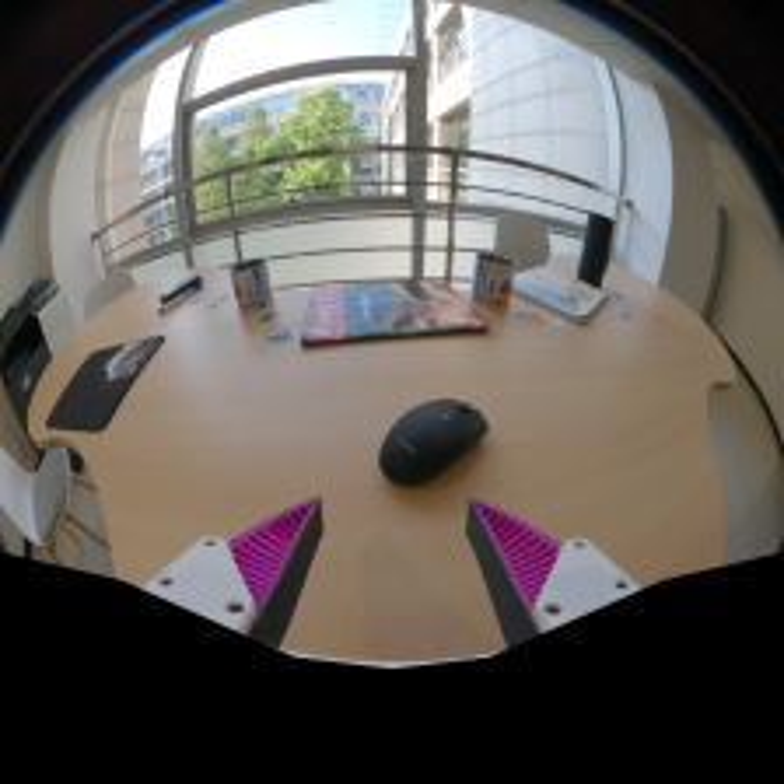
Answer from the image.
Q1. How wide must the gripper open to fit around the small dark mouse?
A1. 0.057 m

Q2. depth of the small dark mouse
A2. 0.246 m

